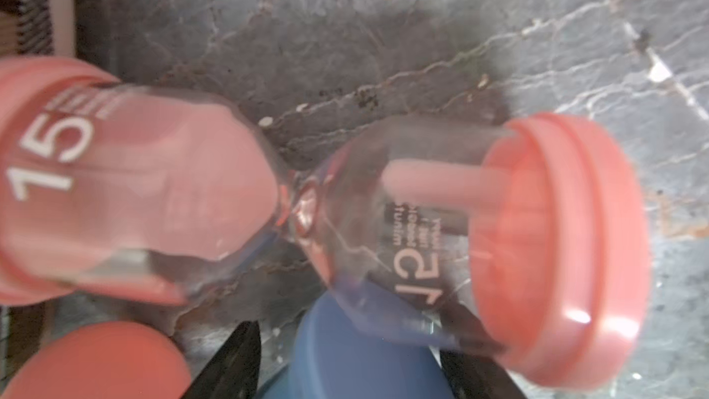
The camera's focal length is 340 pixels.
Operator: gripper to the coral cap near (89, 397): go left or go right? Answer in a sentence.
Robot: Relative to the end effector, the coral cap near (89, 397) falls on the left.
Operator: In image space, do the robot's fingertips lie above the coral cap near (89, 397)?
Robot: Yes.
